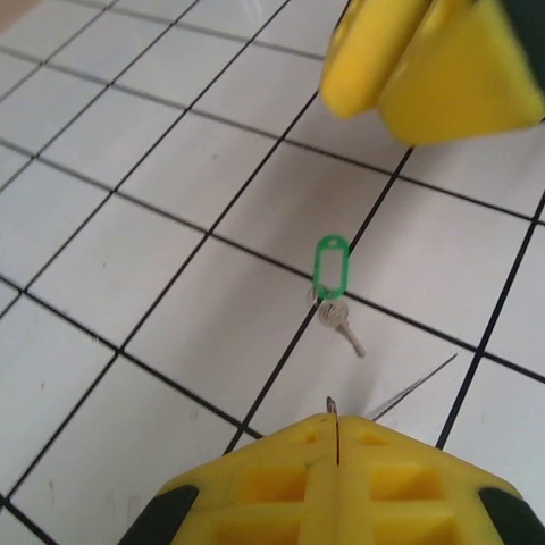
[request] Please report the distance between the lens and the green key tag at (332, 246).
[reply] roughly 0.303 metres
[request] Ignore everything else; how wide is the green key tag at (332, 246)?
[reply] roughly 0.023 metres
